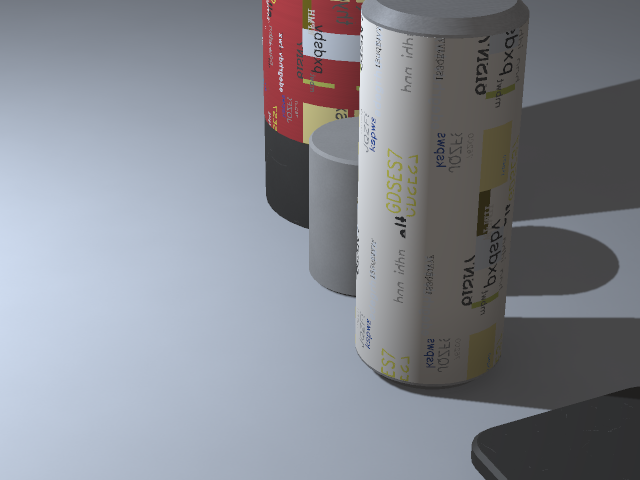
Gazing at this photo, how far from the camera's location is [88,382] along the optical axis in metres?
0.442

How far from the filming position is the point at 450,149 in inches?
15.42

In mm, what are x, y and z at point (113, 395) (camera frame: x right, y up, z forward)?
(-71, -54, 435)

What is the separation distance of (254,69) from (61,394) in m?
0.331

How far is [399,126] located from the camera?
0.393 m

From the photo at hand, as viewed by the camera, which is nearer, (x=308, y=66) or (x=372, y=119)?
(x=372, y=119)

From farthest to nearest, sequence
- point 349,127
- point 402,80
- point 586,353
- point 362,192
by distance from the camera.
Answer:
point 349,127
point 586,353
point 362,192
point 402,80

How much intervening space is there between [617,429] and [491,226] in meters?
0.077

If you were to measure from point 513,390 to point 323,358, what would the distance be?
0.227ft

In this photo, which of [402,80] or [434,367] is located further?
[434,367]

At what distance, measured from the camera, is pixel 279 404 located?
16.95 inches

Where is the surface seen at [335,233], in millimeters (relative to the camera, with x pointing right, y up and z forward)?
(6, 3, 485)

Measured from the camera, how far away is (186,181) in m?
0.590

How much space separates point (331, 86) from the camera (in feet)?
1.677

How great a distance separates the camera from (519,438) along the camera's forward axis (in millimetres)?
400

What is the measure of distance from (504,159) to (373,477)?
4.31 inches

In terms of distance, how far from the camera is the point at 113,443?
0.411 m

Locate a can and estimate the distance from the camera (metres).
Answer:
[436, 185], 0.398 metres
